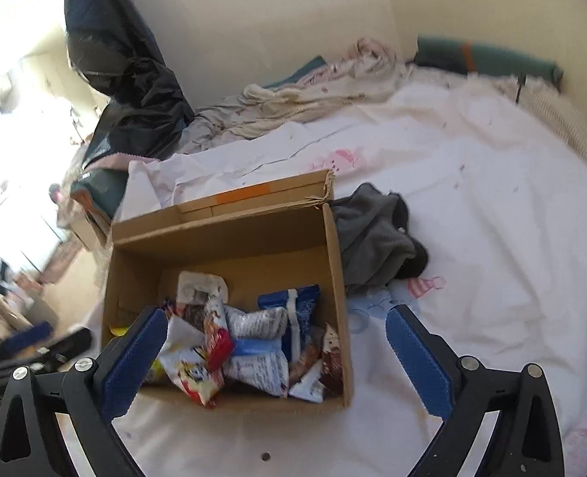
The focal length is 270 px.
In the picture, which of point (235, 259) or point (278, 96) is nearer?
point (235, 259)

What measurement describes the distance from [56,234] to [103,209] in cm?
246.6

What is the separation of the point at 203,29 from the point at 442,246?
1.732 metres

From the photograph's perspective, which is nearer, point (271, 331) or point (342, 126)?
point (271, 331)

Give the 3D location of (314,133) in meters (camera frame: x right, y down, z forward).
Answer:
(0.063, -0.306, 0.742)

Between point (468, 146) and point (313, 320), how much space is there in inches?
19.99

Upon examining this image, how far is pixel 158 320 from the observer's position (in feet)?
0.326

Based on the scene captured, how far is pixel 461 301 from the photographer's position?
0.274 m

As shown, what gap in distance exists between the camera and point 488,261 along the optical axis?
0.282 metres

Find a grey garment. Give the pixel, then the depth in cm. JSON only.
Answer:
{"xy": [374, 238], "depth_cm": 32.4}

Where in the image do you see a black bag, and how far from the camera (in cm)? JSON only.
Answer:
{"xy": [131, 86], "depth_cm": 80.2}

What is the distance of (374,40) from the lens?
113.7 cm

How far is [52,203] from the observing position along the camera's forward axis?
6.338ft

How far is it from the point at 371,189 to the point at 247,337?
10.40 inches

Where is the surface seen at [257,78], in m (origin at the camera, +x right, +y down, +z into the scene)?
(-0.213, -1.012, 1.465)

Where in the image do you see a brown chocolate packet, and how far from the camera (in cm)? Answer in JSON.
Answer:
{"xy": [331, 360], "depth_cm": 23.4}

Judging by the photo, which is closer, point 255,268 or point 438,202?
point 255,268

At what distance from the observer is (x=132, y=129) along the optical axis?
673 mm

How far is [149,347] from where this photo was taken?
0.290 ft

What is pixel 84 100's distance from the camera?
2.291 meters
